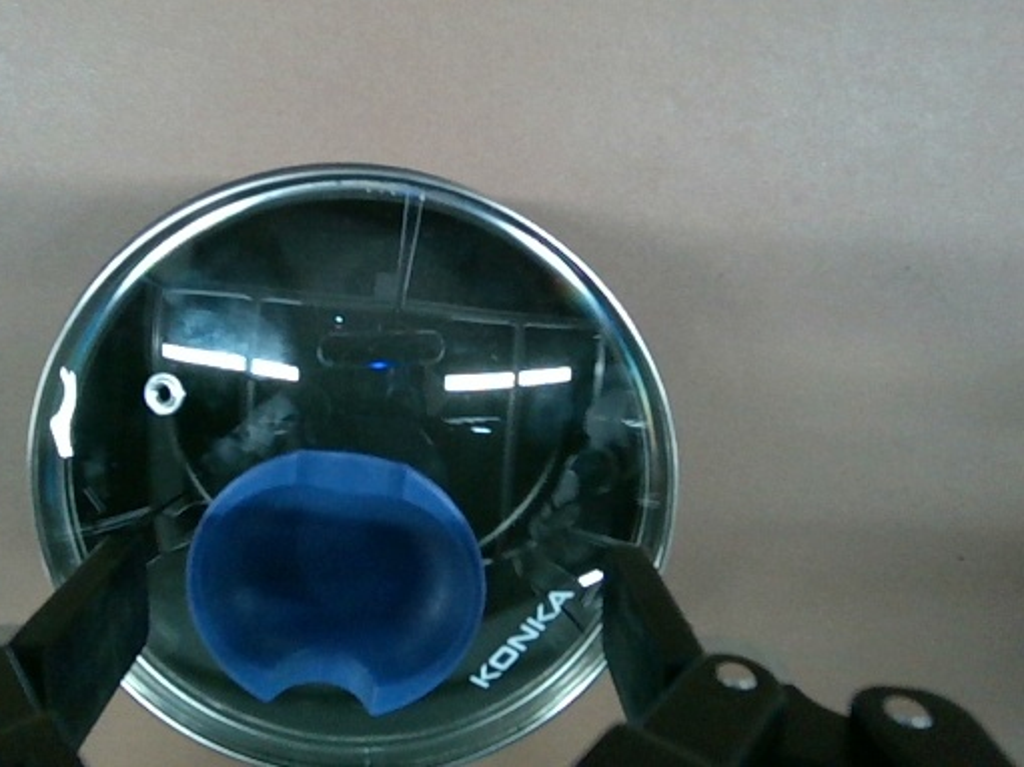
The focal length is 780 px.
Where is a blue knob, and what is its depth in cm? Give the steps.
Pixel: (335, 577)
Endpoints: (186, 560), (486, 600)
Span in the image = √((486 - 186)² + (600 - 560)²) = 303 px
True span ≈ 6.1 cm
Distance from the camera = focal length · true span / span in the image = 780 · 6.1 / 303 = 15.7 cm
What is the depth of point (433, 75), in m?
0.271
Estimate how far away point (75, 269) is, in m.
0.282
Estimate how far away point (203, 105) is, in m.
0.272
